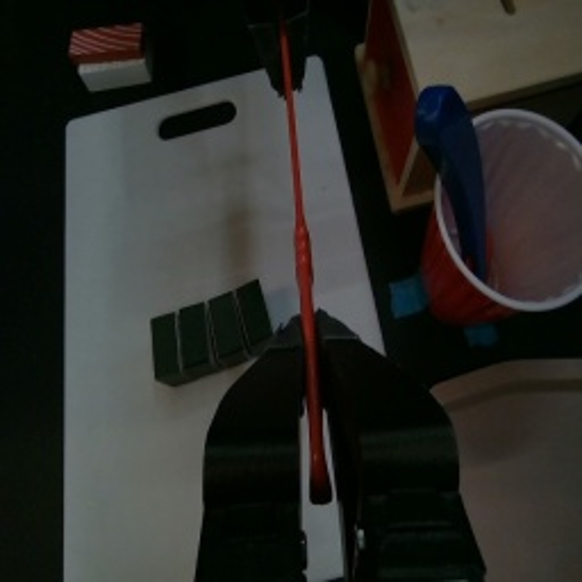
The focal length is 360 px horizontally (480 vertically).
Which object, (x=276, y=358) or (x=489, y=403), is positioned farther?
(x=489, y=403)

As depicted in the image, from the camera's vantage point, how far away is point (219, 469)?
7.1cm

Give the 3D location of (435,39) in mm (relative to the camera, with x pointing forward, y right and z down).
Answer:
(224, 90, -120)

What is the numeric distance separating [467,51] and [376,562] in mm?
234

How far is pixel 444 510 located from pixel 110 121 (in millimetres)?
418

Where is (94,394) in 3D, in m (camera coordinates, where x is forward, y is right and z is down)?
(0.302, -0.171, 0.066)

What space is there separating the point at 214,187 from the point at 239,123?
60mm

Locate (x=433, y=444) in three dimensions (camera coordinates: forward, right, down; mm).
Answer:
(73, 29, 24)

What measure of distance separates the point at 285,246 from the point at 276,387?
23.9 centimetres

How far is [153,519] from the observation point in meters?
0.28

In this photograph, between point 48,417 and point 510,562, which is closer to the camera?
point 510,562

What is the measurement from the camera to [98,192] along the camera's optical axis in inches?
14.02

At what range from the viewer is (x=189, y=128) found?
0.36 m

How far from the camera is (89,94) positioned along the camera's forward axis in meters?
0.39

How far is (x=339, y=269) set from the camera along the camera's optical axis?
12.18 inches

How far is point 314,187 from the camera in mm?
330

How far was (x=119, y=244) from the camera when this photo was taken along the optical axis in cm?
34.0

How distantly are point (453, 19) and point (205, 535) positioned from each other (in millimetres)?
259

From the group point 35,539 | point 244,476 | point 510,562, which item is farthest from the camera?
point 35,539

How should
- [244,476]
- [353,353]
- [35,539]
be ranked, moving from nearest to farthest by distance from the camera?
[244,476], [353,353], [35,539]

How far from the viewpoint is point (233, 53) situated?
39.2 cm

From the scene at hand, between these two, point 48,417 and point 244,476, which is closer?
point 244,476

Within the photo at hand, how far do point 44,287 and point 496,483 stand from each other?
409mm
